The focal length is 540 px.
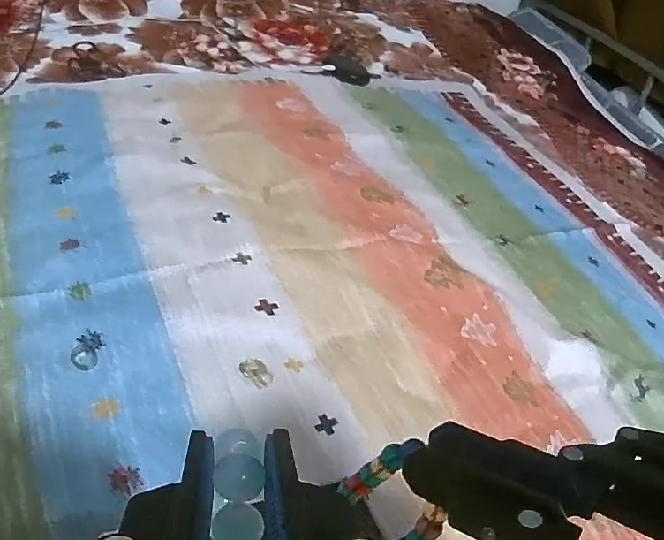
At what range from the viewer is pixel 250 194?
1.844ft

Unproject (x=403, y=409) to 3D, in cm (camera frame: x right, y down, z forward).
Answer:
(5.7, 10.5, 40.3)

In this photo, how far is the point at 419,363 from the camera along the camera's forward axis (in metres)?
0.445

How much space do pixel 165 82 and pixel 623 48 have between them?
1.046 metres

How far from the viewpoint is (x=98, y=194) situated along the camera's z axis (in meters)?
0.508

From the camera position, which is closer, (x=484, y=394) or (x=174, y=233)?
(x=484, y=394)

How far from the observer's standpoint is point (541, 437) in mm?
418

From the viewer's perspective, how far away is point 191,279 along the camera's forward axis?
446 millimetres

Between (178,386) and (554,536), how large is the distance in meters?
0.298

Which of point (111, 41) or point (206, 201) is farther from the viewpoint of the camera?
point (111, 41)

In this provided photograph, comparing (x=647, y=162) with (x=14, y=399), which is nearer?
(x=14, y=399)

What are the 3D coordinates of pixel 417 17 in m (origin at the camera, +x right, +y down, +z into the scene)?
(0.207, -0.562, 1.116)

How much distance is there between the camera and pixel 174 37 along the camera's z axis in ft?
2.751

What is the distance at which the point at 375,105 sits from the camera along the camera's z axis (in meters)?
0.842

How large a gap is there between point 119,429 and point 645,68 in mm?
1286

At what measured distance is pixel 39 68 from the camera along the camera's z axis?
69.9cm

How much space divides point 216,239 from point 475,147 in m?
0.508

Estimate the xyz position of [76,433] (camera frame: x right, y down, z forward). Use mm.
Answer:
(-166, 107, 316)

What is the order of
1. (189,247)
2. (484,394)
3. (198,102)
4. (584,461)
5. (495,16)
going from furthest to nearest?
(495,16) > (198,102) > (189,247) > (484,394) > (584,461)

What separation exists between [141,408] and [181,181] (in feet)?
0.929

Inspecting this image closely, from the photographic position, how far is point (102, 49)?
0.766m

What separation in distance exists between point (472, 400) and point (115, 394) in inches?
11.06

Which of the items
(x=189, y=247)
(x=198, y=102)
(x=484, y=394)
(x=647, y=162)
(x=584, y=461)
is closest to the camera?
(x=584, y=461)
